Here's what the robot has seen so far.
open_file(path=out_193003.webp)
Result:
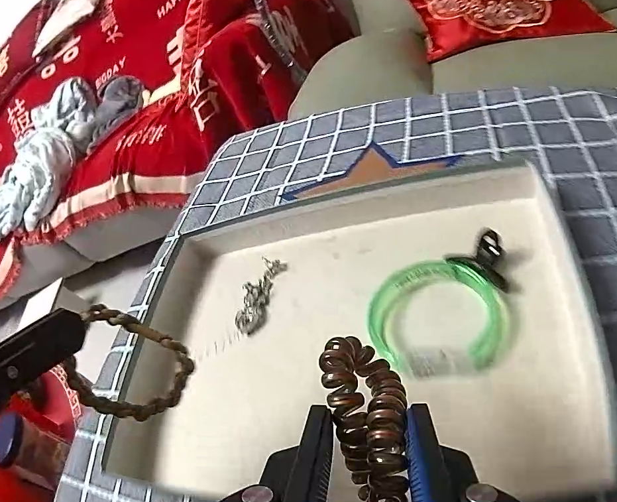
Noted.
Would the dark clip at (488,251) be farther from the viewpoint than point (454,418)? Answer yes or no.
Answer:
yes
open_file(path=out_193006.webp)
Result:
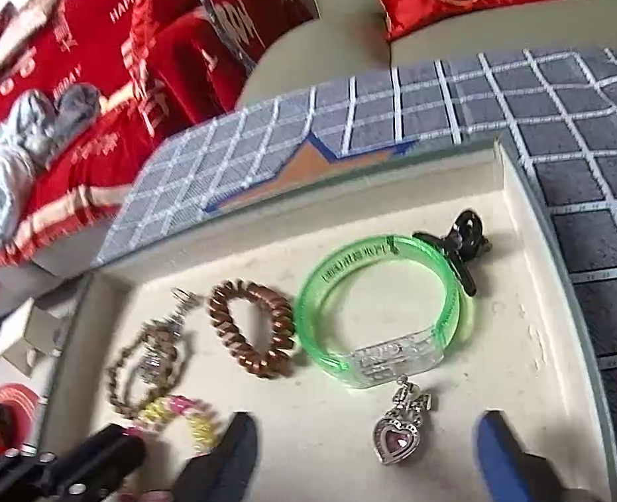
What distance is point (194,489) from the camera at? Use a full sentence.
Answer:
The camera is separated from point (194,489) by 7.7 centimetres.
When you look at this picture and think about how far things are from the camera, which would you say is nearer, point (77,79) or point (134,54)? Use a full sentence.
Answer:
Of point (77,79) and point (134,54), the camera is closer to point (134,54).
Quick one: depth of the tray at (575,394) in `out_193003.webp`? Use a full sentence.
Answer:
The tray at (575,394) in `out_193003.webp` lies at roughly 16.3 centimetres from the camera.
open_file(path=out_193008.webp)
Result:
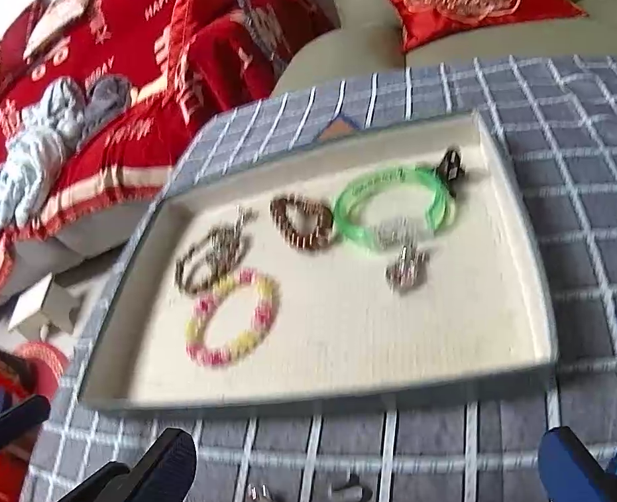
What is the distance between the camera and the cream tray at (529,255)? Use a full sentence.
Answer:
The camera's distance to the cream tray at (529,255) comes out to 17.9 centimetres.
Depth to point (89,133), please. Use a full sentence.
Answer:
Point (89,133) appears at a camera distance of 132.4 centimetres.
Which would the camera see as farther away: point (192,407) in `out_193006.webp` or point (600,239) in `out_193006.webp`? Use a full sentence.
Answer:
From the camera's viewpoint, the farther of point (192,407) in `out_193006.webp` and point (600,239) in `out_193006.webp` is point (192,407) in `out_193006.webp`.
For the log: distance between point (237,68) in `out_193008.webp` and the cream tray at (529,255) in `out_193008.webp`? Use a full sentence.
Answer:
Between point (237,68) in `out_193008.webp` and the cream tray at (529,255) in `out_193008.webp`, the distance is 86.9 centimetres.
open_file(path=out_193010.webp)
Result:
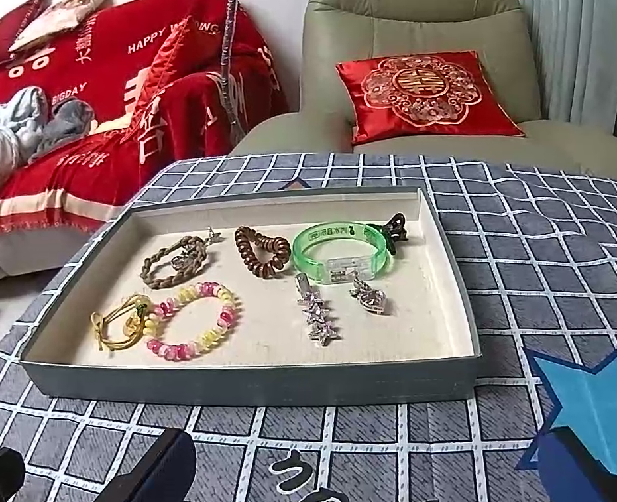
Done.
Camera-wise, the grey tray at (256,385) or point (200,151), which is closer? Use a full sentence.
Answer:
Checking the grey tray at (256,385) against point (200,151), the one with less depth is the grey tray at (256,385).
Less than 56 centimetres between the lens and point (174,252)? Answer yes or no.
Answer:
yes
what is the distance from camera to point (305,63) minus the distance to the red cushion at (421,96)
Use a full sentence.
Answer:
Seen from the camera, point (305,63) lies further off than the red cushion at (421,96) by about 31.5 centimetres.
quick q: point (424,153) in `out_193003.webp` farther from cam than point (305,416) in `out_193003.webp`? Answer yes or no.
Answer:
yes
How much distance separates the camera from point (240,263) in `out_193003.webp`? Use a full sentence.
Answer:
The depth of point (240,263) in `out_193003.webp` is 34.2 centimetres.
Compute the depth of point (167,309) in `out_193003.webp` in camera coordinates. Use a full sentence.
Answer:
The range from the camera to point (167,309) in `out_193003.webp` is 31.9 centimetres.
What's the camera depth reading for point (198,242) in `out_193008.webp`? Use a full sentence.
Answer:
The distance between the lens and point (198,242) in `out_193008.webp` is 35.3 centimetres.
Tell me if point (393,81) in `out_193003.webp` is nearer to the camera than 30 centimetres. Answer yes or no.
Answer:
no
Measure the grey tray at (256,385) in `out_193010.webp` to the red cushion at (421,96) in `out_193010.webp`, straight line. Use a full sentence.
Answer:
distance from the grey tray at (256,385) in `out_193010.webp` to the red cushion at (421,96) in `out_193010.webp` is roughly 91.8 centimetres
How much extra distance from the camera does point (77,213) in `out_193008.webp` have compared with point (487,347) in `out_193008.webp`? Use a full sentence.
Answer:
Point (77,213) in `out_193008.webp` is more remote from the camera than point (487,347) in `out_193008.webp` by 102.4 centimetres.
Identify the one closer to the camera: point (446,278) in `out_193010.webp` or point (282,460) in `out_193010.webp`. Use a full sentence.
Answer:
Of point (282,460) in `out_193010.webp` and point (446,278) in `out_193010.webp`, the one nearer the lens is point (282,460) in `out_193010.webp`.
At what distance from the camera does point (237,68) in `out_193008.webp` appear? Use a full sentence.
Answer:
Along the camera's viewing axis, point (237,68) in `out_193008.webp` is 88.0 centimetres out.
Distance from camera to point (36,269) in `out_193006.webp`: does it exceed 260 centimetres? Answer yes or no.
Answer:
no
